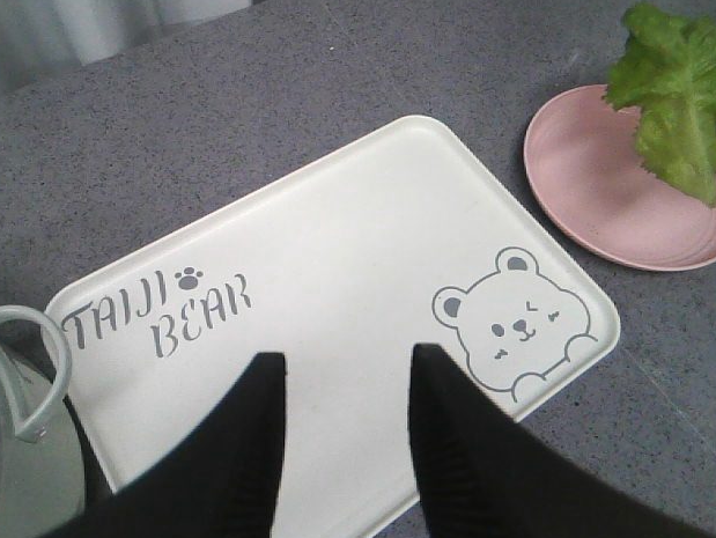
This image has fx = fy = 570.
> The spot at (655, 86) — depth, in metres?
About 0.416 metres.
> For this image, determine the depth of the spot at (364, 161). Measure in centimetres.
About 50.1 centimetres.
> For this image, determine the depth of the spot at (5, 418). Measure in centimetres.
About 27.2 centimetres.
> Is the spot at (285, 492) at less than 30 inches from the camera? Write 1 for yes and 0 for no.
1
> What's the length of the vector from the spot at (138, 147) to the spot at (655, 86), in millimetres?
About 415 millimetres.
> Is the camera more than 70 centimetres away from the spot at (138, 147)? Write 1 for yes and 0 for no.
0
